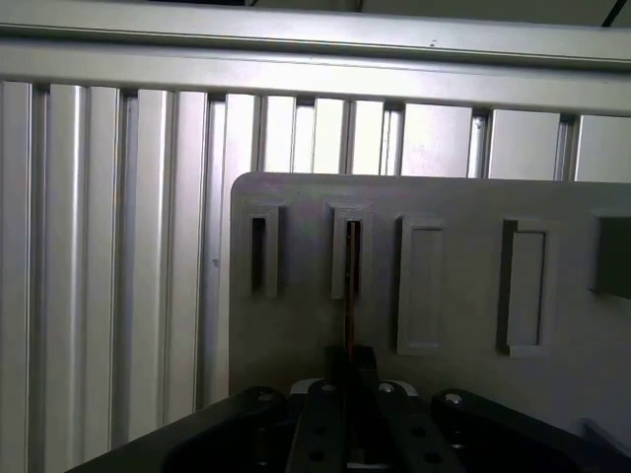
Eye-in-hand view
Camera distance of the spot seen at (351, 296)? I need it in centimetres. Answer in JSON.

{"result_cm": 16.4}

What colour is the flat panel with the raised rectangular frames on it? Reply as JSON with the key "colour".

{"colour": "grey"}

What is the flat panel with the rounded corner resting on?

It is resting on a grooved metal surface.

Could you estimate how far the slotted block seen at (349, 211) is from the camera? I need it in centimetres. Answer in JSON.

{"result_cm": 15.3}

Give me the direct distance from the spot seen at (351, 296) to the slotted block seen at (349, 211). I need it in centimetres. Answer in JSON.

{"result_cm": 3.7}

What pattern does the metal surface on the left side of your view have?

It has long parallel grooves running across it like stripes.

